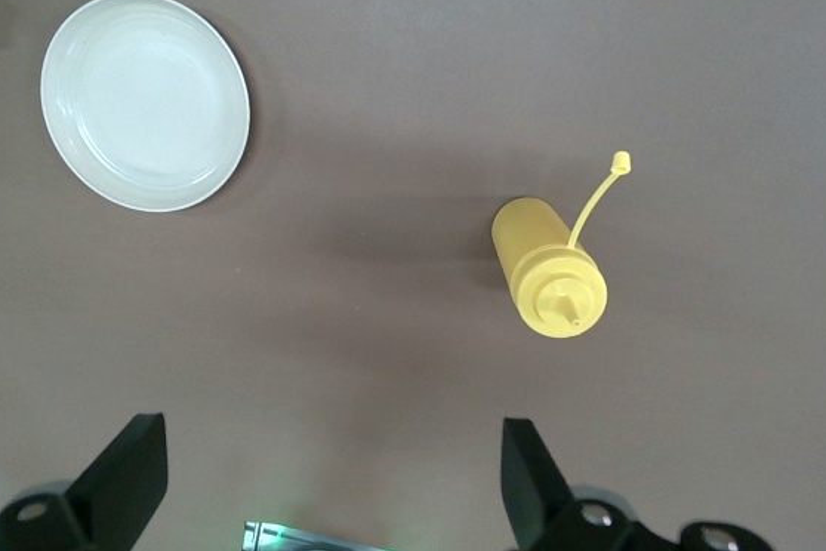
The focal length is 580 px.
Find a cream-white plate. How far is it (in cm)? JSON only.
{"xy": [144, 94], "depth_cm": 54.2}
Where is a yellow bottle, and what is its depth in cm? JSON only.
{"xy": [555, 280], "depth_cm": 38.9}
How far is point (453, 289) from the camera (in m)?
0.575
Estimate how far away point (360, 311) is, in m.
0.592
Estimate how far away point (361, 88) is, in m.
0.526
